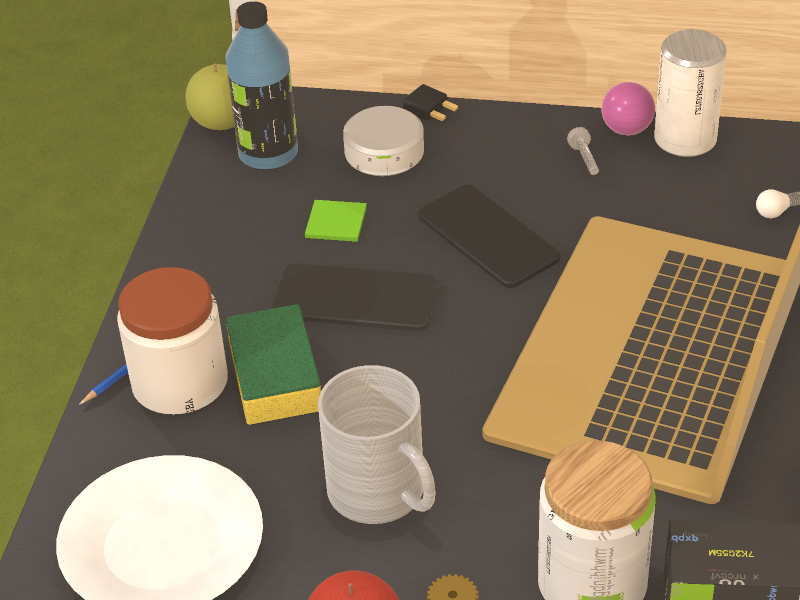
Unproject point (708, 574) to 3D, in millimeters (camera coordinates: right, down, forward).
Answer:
(237, 211, 1317)

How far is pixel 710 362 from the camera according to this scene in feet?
5.146

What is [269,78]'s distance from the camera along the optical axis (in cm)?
174.6

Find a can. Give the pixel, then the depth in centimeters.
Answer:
(689,92), 174.7 centimeters

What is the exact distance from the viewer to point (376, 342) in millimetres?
1623

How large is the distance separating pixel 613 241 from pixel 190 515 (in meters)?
0.513

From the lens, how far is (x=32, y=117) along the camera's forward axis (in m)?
3.462

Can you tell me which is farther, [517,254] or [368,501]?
[517,254]

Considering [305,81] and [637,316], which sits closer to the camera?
[637,316]

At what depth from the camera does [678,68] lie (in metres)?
1.733

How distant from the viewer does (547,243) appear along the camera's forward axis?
5.593 ft

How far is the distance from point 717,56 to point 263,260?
50.3 cm

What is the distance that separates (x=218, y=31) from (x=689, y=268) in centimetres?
217.6

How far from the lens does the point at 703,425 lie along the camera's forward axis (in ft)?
4.965

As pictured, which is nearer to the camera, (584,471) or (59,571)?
(584,471)

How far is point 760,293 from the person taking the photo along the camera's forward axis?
163.3 centimetres

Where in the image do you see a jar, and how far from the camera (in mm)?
(595, 524), 1292 mm

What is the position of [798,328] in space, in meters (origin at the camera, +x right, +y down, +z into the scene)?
(0.376, 0.027, 1.615)

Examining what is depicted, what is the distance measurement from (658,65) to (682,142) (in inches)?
14.42
